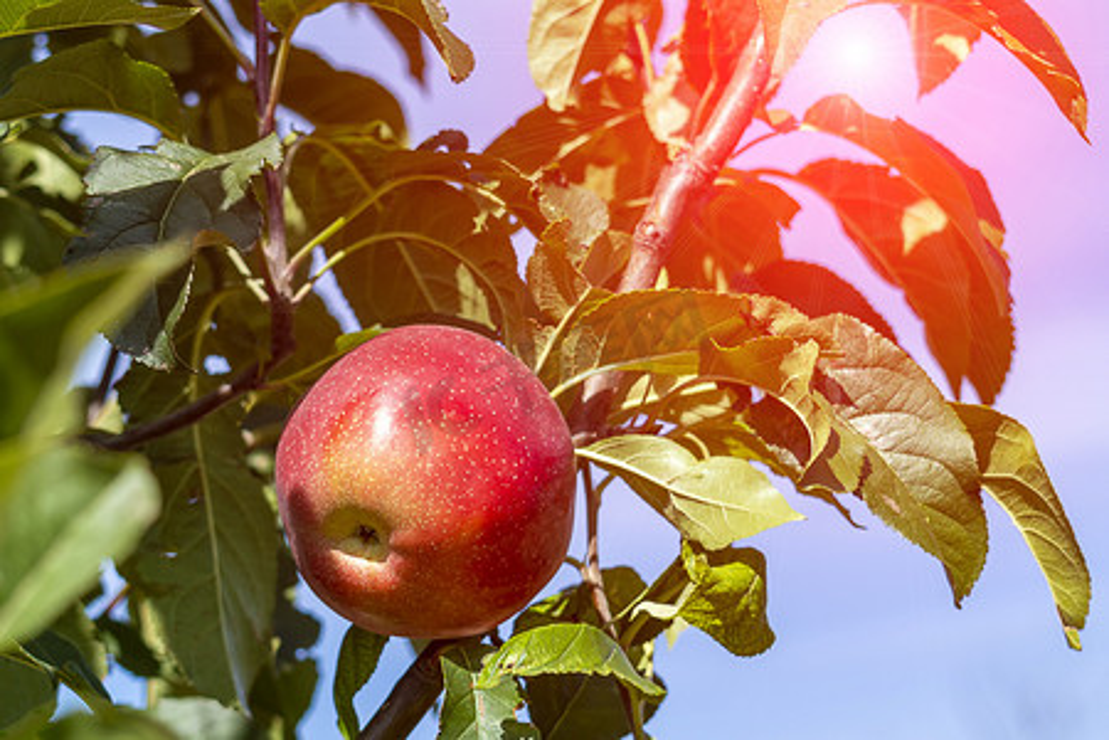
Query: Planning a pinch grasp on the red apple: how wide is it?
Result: Approximately 7.3 centimeters.
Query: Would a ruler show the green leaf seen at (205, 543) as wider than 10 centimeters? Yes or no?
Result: No.
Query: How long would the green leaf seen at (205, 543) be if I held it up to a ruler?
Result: Approximately 9.9 centimeters.
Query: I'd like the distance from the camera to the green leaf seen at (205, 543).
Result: Approximately 55.7 centimeters.
